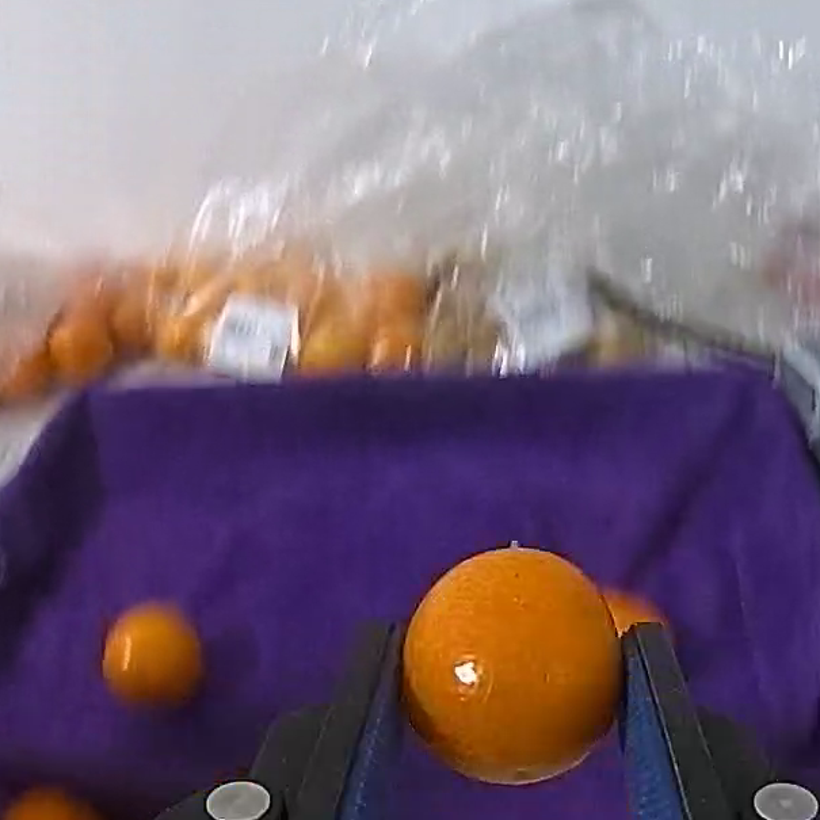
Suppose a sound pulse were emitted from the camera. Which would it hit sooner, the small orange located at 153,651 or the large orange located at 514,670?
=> the large orange
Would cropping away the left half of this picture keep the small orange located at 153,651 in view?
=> no
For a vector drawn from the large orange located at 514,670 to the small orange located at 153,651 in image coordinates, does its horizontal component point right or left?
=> left
